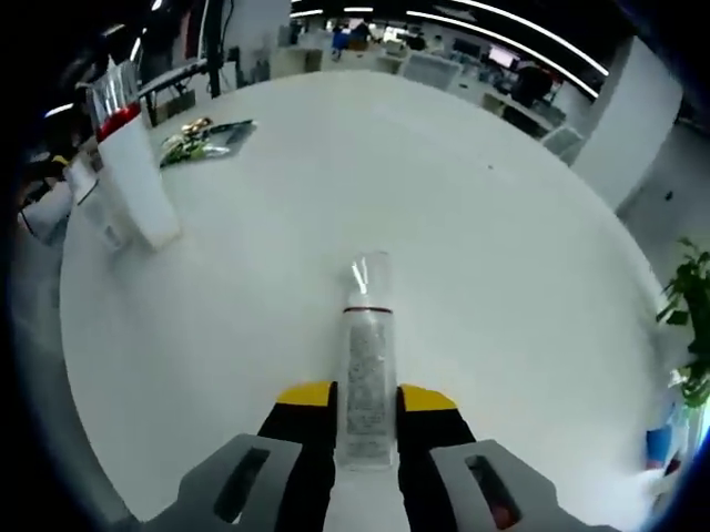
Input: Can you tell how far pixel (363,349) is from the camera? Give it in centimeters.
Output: 10.9
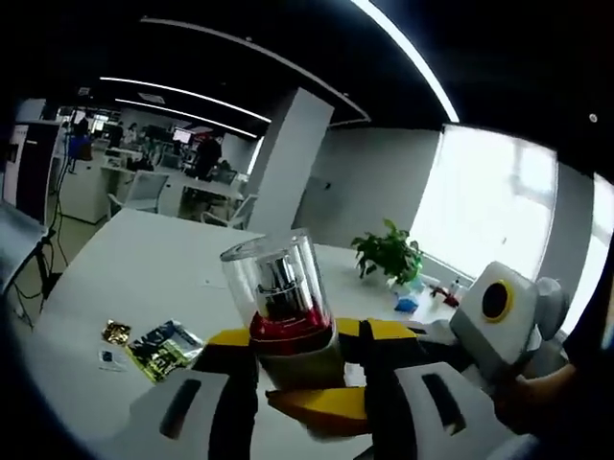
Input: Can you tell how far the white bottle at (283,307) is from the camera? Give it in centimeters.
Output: 7.3
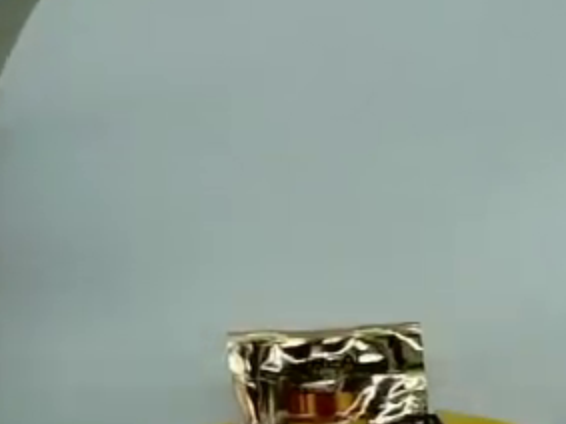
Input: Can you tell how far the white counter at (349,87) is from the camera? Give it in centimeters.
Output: 22.1
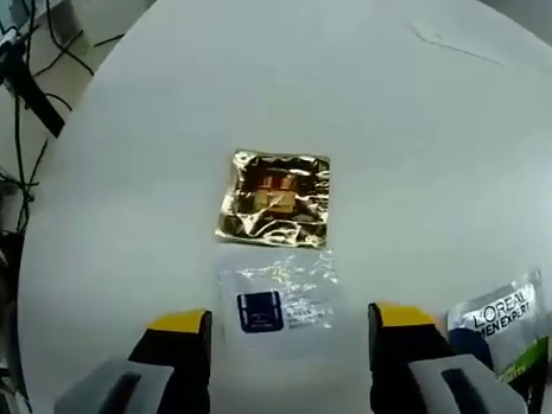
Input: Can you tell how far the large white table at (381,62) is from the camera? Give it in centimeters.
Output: 21.0
